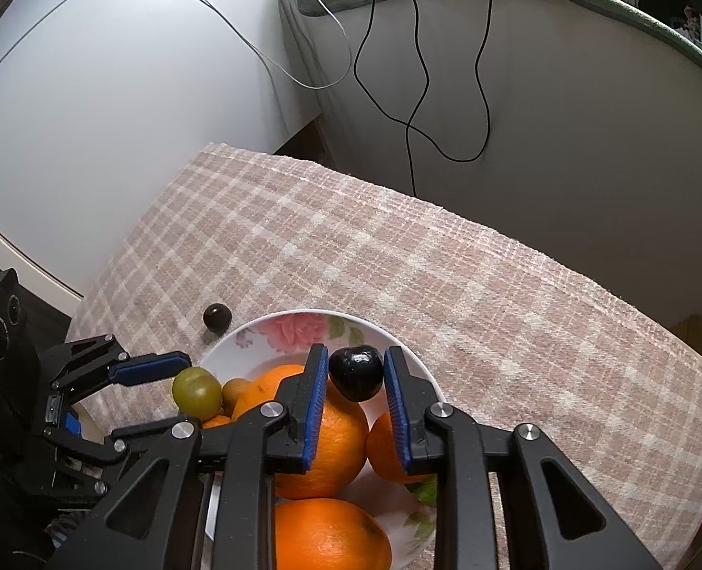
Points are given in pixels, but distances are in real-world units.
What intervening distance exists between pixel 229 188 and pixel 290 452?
1.059 ft

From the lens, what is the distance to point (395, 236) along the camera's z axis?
22.7 centimetres

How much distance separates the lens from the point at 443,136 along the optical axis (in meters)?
0.447

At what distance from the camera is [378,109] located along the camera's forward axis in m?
0.476

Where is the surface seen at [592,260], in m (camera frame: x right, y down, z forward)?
(0.465, -0.045, 0.421)

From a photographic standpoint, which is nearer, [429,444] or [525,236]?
[429,444]

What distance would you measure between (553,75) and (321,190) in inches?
13.51

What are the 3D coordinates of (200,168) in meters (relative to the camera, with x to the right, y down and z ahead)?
(-0.221, -0.170, 0.364)

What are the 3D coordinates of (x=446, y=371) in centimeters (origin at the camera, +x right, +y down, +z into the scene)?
(5.9, 5.4, 17.1)

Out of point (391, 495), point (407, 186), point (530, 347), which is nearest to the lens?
point (391, 495)

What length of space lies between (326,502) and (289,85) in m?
0.640

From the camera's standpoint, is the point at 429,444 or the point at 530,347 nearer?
the point at 429,444

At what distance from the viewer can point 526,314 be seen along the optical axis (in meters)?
0.172

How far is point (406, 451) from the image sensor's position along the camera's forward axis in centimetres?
6.8

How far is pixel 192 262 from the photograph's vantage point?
275 millimetres

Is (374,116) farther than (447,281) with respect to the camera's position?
Yes

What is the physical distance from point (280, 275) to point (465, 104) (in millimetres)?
382

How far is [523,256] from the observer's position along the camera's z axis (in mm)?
192

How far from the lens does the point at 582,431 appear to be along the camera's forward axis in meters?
0.124

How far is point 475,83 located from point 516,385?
40.1 centimetres

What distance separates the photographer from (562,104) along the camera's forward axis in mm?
260

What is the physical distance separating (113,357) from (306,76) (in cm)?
60.9

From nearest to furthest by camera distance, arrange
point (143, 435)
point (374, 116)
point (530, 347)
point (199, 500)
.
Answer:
point (199, 500), point (143, 435), point (530, 347), point (374, 116)
